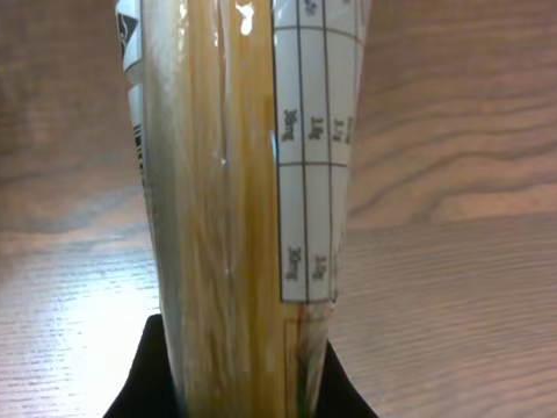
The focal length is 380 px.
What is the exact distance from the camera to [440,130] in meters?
0.247

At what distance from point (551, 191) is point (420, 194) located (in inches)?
3.50

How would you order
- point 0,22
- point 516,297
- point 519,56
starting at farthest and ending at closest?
point 516,297 → point 519,56 → point 0,22

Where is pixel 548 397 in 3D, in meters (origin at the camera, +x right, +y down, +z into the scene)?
(0.197, 0.139, 0.290)

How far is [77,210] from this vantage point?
23.2 cm

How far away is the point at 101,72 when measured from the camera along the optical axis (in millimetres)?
220

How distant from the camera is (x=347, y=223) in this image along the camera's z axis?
25.2 centimetres

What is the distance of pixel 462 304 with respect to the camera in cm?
27.0

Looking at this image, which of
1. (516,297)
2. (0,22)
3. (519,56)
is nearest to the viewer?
(0,22)

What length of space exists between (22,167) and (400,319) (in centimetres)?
27.0

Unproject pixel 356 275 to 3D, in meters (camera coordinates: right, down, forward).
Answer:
(0.052, 0.045, 0.258)

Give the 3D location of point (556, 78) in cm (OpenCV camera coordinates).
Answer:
(17.5, -8.3, 24.9)

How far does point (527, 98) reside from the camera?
0.249 meters

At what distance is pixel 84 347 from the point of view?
0.813 feet

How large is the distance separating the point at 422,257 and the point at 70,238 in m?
0.234

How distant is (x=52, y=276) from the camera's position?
0.780ft

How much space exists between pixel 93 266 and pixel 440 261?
232mm

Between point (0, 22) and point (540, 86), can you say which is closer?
point (0, 22)

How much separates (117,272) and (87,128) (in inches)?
3.71

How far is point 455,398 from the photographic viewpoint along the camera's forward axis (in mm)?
283

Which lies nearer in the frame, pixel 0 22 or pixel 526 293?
pixel 0 22

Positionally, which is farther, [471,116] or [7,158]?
[471,116]

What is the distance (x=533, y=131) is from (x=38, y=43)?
31.4 cm
